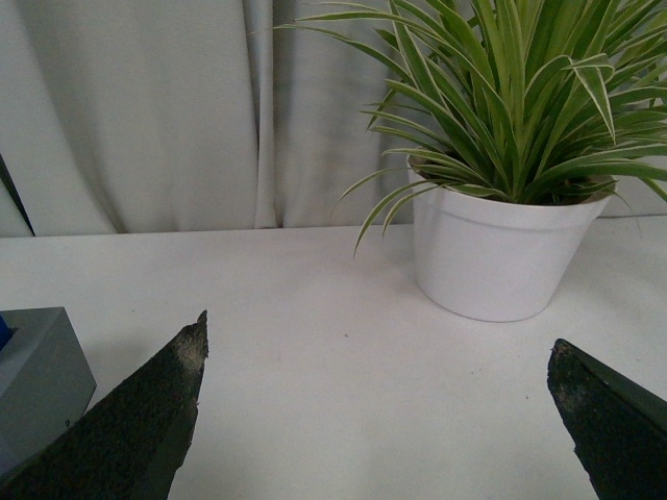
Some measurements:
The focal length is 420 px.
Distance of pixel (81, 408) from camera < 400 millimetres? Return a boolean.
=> True
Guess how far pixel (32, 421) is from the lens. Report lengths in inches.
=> About 9.7 inches
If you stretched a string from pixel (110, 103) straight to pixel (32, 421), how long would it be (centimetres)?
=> About 33.4 centimetres
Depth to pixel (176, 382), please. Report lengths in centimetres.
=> About 8.2 centimetres
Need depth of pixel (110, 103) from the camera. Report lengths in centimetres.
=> About 44.3 centimetres
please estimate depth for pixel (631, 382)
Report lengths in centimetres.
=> About 8.2 centimetres
